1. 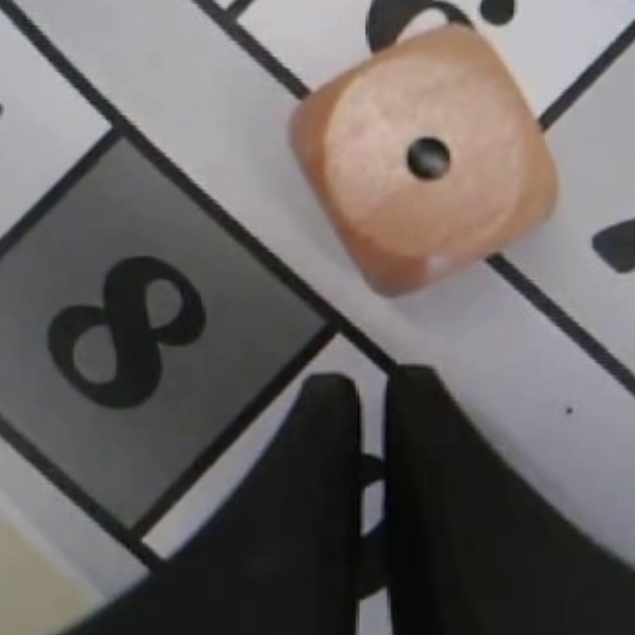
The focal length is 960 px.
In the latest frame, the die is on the right.
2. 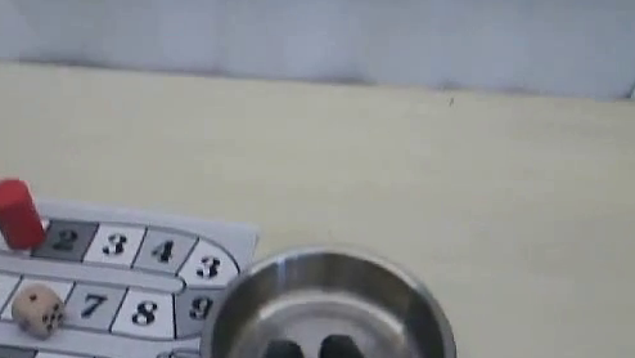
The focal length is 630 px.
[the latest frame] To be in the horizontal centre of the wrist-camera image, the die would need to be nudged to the right.
